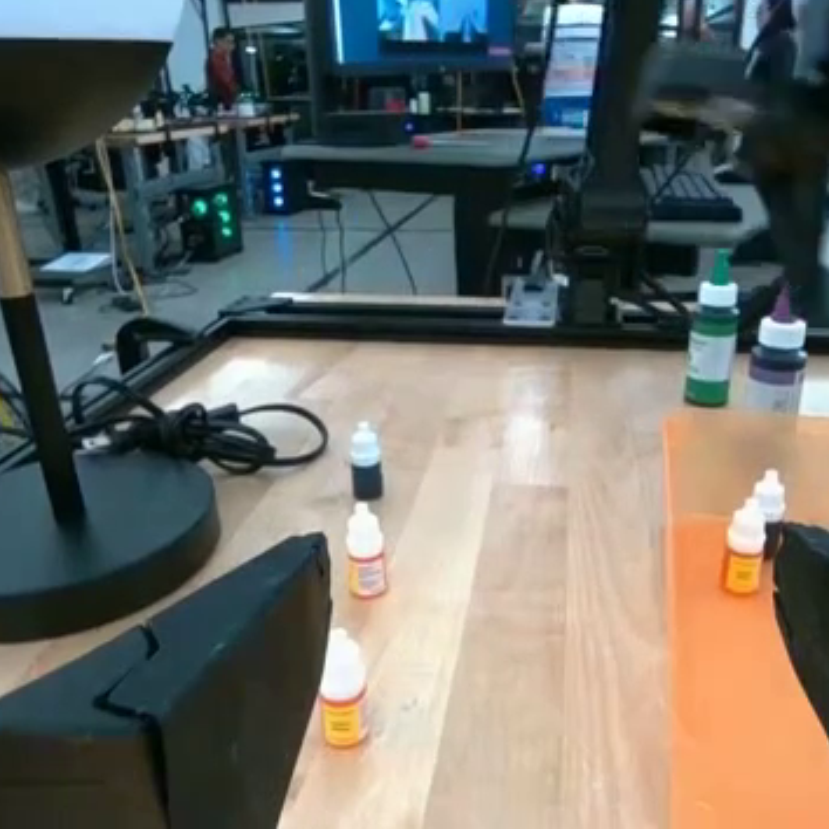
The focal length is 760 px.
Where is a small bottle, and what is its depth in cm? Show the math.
Location: (343, 680)
Edge pixels: (343, 628), (343, 748)
Size in pixels = 748 - 628 = 120 px
Real size: about 4.6 cm
Depth = focal length * real size / size in pixels = 760 * 4.6 / 120 = 29.1 cm
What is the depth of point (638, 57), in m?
0.604
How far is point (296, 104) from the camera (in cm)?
429.2
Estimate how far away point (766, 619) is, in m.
0.362
